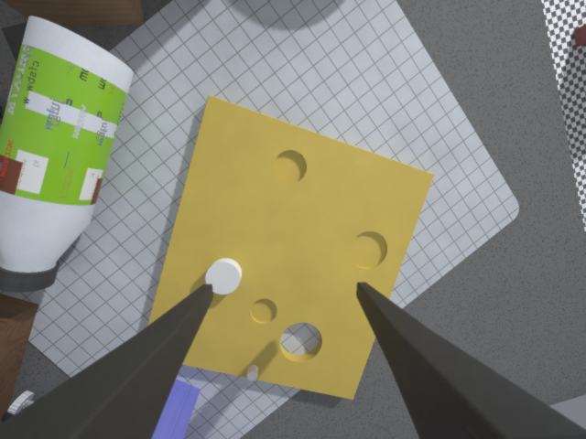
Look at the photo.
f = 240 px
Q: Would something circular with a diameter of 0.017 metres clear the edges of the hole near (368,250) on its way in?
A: yes
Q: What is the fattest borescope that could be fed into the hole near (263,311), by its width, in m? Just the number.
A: 0.022
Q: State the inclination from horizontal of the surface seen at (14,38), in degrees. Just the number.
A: 0
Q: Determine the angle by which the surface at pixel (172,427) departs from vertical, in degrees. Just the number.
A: 0
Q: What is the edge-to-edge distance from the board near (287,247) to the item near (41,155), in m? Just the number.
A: 0.048
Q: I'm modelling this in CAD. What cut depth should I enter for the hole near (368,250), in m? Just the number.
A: 0.003
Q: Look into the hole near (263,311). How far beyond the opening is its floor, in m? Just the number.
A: 0.003
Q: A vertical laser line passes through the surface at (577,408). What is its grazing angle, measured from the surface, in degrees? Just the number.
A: 0
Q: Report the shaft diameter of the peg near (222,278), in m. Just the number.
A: 0.026
